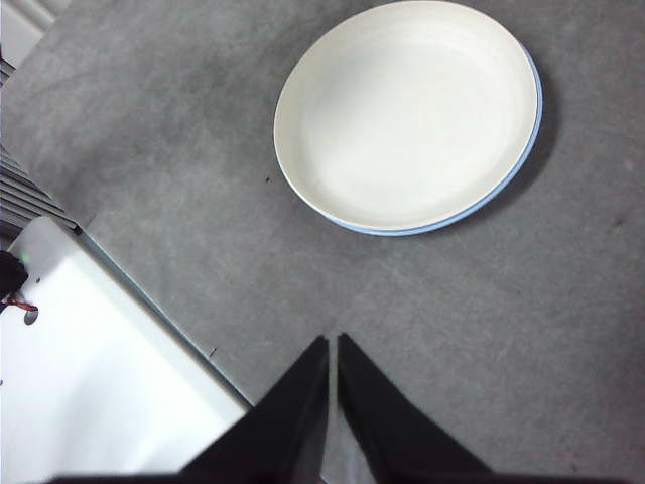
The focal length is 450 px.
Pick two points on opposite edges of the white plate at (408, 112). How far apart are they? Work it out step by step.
Actual size: about 19.9 cm
Edges: (315, 209), (499, 24)
Apparent size = sqrt((499 - 315)^2 + (209 - 24)^2) = 261 px
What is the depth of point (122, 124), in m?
0.519
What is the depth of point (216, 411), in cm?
35.3
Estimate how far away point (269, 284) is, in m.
0.378
